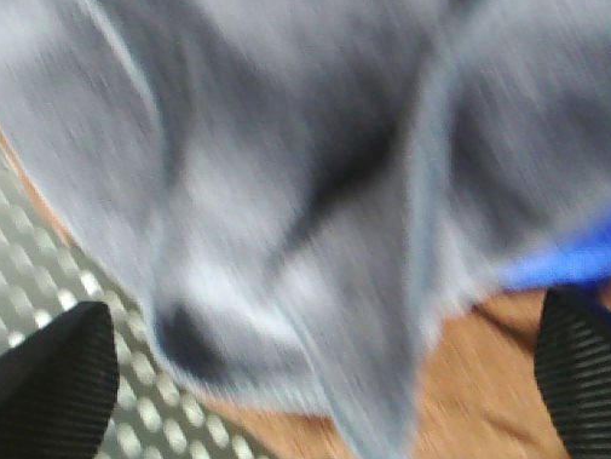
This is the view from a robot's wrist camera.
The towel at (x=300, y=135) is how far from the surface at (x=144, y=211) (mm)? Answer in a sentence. From the surface at (x=144, y=211) to the towel at (x=300, y=135) it is 49 mm.
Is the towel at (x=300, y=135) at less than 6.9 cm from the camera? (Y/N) N
